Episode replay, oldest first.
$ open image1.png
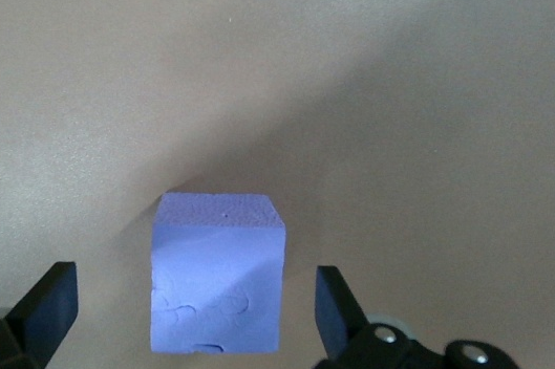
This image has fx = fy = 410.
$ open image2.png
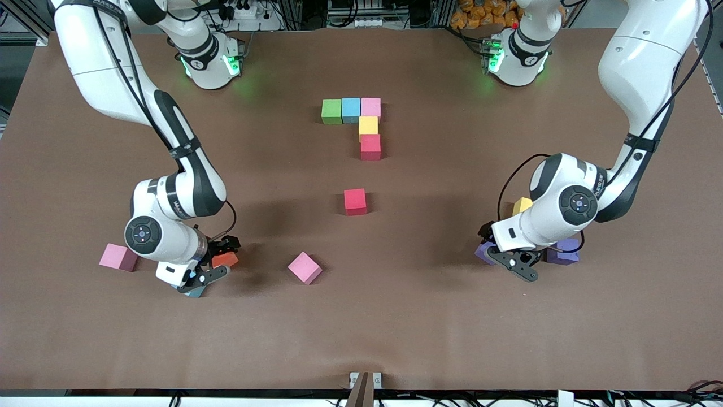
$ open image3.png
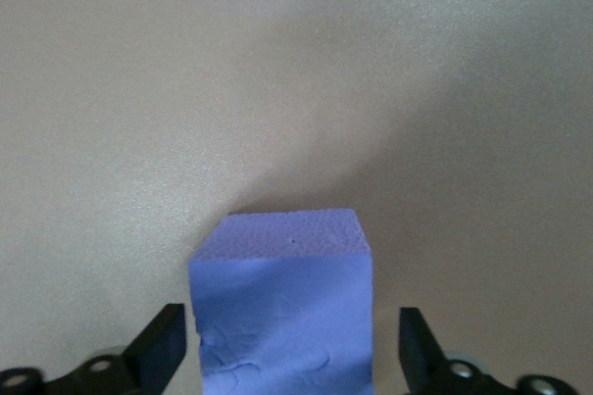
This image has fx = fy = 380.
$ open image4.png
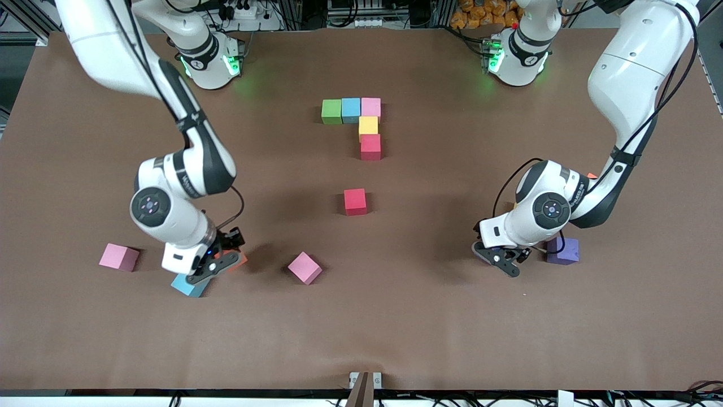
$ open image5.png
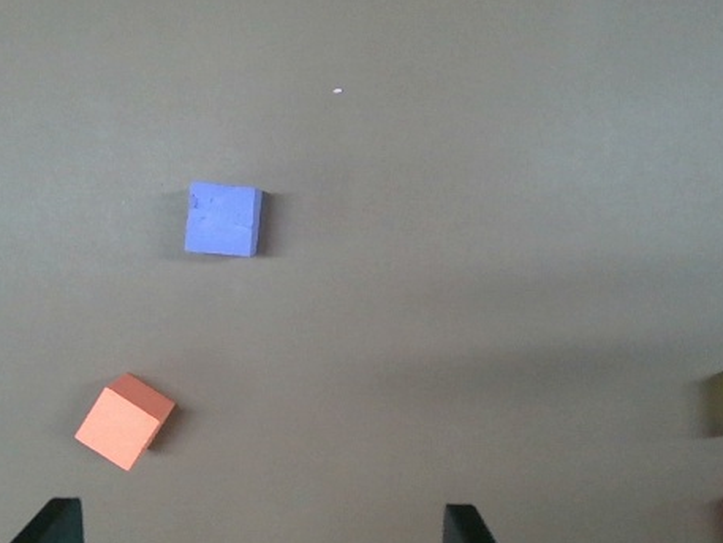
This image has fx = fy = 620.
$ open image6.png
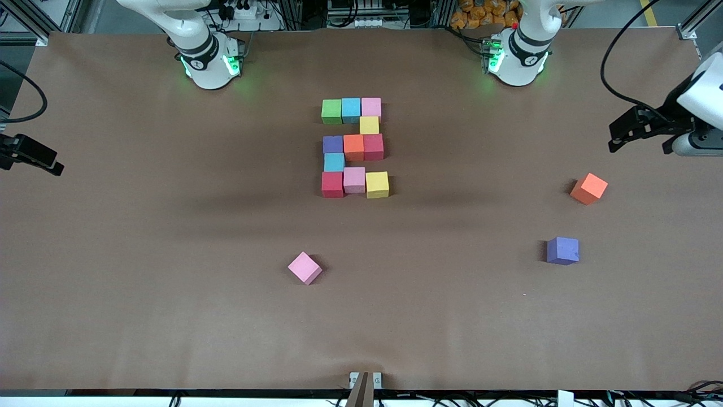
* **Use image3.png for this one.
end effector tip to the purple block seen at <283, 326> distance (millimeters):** 42
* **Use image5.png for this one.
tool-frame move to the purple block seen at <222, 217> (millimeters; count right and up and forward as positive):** -61, +105, +390
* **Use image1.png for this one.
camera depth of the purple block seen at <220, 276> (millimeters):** 181
